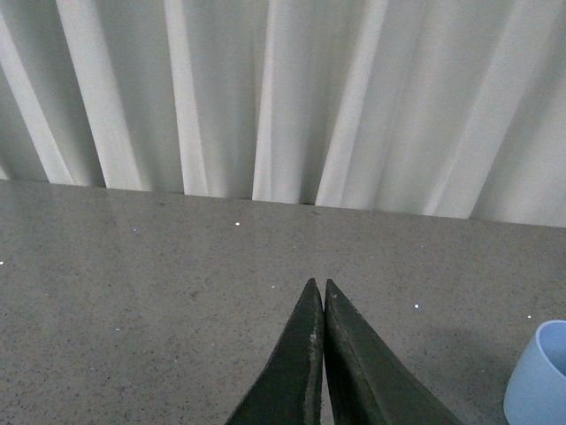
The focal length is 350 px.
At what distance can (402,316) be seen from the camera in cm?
43.8

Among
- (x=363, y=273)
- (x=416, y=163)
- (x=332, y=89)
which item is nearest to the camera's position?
(x=363, y=273)

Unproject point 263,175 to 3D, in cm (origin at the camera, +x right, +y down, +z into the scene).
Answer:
(-3.5, -7.4, 62.2)

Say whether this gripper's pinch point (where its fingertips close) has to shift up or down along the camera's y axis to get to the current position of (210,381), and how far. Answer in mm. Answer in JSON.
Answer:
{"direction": "down", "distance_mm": 145}

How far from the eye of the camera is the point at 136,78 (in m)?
0.58

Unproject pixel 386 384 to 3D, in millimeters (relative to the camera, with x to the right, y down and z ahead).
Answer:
(18, 30, 62)

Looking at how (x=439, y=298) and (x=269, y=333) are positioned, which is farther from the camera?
(x=439, y=298)

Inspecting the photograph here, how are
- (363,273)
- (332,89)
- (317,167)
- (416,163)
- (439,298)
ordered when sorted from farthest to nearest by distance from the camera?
(317,167) > (416,163) > (332,89) > (363,273) > (439,298)

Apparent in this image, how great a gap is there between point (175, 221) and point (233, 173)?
13.9 cm

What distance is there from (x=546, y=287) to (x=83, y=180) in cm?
81.6

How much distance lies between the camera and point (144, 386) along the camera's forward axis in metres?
0.35

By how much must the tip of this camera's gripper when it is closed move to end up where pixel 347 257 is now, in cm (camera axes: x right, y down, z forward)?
(8.9, 3.9, 43.5)

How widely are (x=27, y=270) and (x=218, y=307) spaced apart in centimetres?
28.6

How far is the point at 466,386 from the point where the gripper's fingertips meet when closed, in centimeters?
35.0

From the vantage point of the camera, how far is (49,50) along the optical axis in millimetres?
568

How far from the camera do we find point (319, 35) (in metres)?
0.51

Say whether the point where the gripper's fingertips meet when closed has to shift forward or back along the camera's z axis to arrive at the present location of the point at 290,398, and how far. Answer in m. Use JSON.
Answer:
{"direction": "back", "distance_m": 0.043}

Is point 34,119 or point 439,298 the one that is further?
point 34,119

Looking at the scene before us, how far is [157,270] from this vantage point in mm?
500

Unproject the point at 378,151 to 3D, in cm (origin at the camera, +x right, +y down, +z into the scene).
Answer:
(15.7, -10.9, 58.2)

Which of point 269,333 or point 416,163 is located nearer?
point 269,333

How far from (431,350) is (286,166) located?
358 mm

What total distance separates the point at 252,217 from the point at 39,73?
42.0 cm

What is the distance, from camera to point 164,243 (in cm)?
55.6

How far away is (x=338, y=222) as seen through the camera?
62.1 centimetres

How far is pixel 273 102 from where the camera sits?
1.760 ft

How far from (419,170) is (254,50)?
333 millimetres
